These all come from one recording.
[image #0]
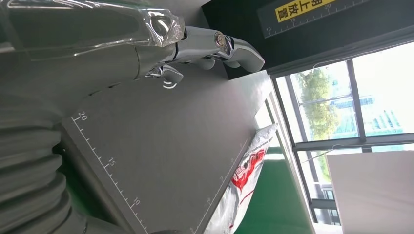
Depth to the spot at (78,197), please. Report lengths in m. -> About 0.191 metres
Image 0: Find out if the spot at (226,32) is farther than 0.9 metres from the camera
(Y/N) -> N
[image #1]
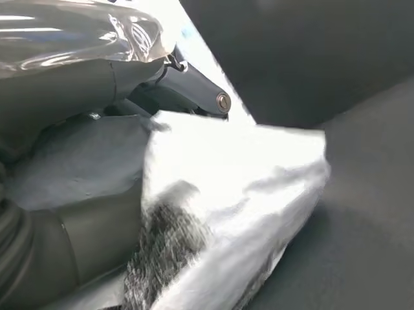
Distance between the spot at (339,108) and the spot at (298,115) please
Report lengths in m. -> About 0.028 metres
